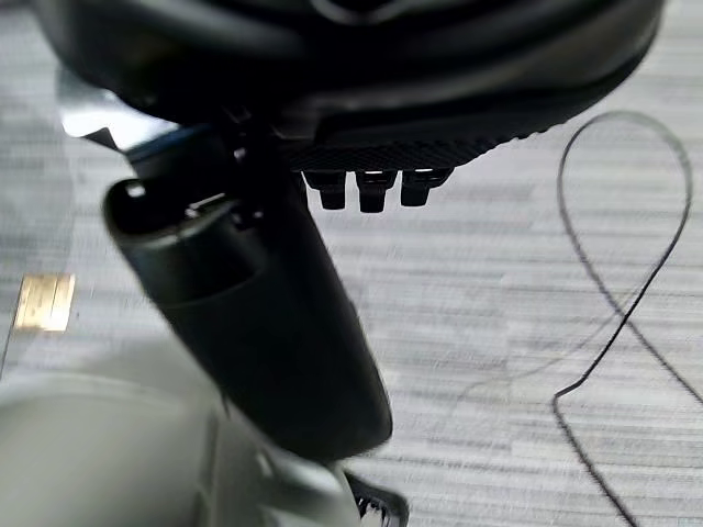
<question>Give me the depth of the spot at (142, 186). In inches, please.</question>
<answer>2.2 in</answer>
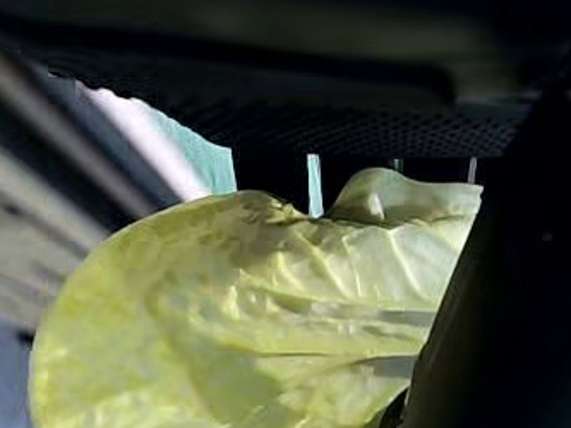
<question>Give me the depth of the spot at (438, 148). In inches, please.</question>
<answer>2.9 in</answer>
